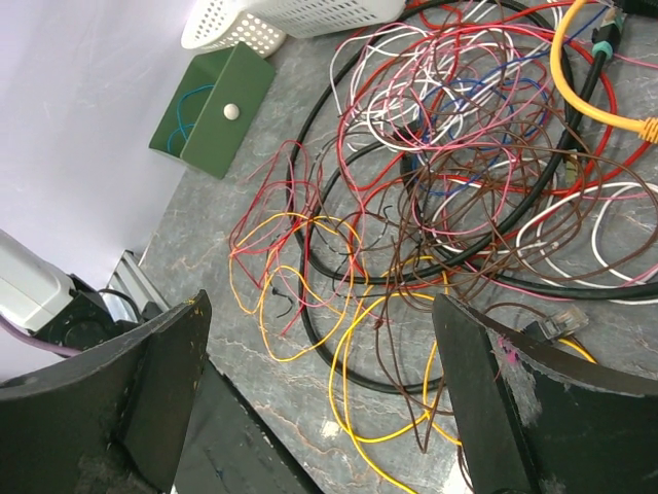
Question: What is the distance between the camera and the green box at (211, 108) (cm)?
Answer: 54.6 centimetres from the camera.

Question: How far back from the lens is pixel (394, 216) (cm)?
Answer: 34.0 centimetres or so.

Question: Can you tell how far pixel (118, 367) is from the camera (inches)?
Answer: Its depth is about 3.3 inches.

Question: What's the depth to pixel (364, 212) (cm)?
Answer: Estimated at 36.3 centimetres.

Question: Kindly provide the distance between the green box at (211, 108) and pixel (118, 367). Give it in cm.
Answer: ~52.3 centimetres

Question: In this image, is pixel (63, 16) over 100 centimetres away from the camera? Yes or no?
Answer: No

